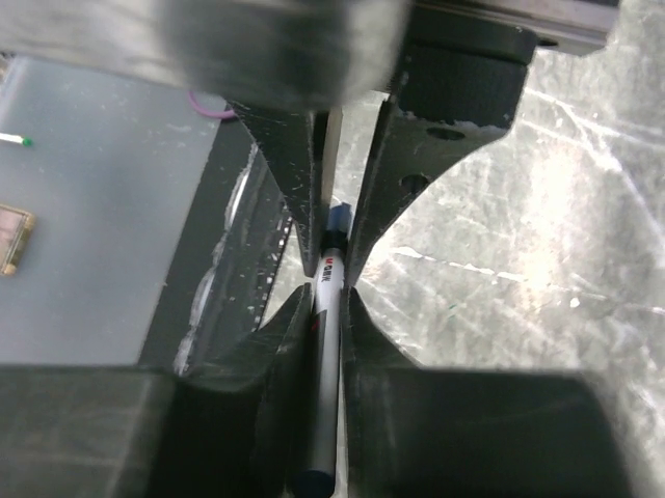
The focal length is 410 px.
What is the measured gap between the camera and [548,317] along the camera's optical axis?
0.32 meters

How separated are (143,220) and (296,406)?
0.41m

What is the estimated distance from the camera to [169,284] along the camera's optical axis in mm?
420

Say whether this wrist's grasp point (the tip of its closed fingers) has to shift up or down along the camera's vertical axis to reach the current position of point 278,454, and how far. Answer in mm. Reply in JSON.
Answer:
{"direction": "down", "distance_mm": 23}

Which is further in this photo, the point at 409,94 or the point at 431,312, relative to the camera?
the point at 431,312

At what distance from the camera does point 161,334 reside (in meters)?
0.41

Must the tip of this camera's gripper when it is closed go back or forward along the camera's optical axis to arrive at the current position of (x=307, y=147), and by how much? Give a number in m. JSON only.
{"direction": "back", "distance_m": 0.044}

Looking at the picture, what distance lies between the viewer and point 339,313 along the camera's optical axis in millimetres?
122

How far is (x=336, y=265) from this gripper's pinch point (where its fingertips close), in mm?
14

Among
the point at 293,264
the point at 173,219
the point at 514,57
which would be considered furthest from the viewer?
the point at 173,219

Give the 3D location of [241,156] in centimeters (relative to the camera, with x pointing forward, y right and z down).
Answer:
(43.4, -10.5, -9.7)

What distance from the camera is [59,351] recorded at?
440 mm

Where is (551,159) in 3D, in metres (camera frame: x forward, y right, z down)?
(0.351, 0.183, -0.076)

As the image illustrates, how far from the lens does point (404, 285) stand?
14.14 inches

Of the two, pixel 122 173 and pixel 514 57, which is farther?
pixel 122 173

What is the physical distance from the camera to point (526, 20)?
0.07 meters

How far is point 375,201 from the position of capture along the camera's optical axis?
123mm

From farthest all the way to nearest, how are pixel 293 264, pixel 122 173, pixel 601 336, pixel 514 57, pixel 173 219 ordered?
pixel 122 173 → pixel 173 219 → pixel 293 264 → pixel 601 336 → pixel 514 57

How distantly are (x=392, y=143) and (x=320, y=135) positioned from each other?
0.02 meters

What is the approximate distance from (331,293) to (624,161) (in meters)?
0.32

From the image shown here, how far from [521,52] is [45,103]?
26.01 inches

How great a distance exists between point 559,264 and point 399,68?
0.31 m

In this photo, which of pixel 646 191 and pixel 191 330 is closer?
pixel 646 191

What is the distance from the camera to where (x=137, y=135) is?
1.584ft

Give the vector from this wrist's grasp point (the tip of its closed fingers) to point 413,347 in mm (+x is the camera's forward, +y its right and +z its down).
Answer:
(196, 67, 66)

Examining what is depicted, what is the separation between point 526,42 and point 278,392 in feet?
0.25

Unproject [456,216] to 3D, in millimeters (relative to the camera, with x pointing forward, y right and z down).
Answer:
(361, 103, -27)
